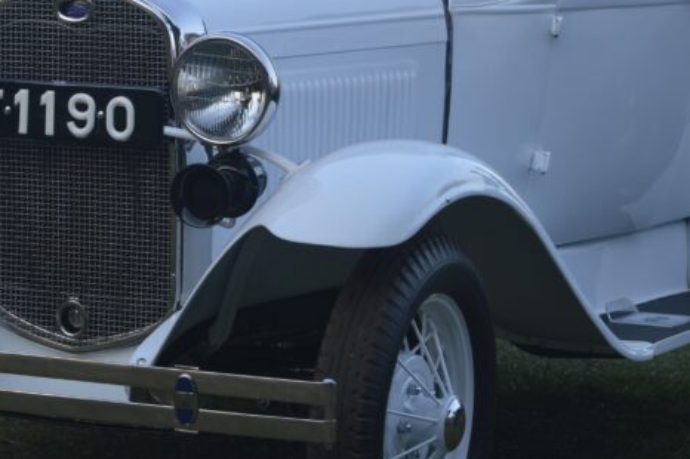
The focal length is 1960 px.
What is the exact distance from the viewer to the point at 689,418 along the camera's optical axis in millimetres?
6045

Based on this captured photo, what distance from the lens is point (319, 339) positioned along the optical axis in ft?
15.3

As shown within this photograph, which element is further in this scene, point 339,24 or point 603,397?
point 603,397

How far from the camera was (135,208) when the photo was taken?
4.22 m

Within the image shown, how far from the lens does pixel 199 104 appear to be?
4.01 m

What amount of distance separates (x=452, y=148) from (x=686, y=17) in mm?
1449

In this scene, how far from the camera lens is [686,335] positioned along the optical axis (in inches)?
203

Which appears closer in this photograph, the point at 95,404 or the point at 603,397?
the point at 95,404

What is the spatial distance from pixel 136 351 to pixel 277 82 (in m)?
0.70

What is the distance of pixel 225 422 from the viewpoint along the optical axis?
3.91m

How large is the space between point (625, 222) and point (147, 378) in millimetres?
2037

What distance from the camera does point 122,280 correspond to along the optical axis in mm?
4279

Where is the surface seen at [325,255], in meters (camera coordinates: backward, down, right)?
(-4.56, 0.06, -0.05)

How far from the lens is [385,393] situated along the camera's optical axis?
3981 mm

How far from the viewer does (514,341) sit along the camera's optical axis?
5.10m

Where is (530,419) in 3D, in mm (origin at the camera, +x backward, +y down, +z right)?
(-5945, 574, 562)

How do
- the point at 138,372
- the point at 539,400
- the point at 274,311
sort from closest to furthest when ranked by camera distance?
the point at 138,372 < the point at 274,311 < the point at 539,400

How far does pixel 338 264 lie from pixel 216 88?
0.79 m

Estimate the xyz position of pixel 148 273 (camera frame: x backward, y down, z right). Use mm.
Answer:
(-4246, 94, -425)

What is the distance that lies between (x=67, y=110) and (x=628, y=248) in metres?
1.99

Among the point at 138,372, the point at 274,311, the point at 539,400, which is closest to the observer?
the point at 138,372

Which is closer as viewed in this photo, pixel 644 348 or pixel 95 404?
pixel 95 404

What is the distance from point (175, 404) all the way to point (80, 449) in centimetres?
155
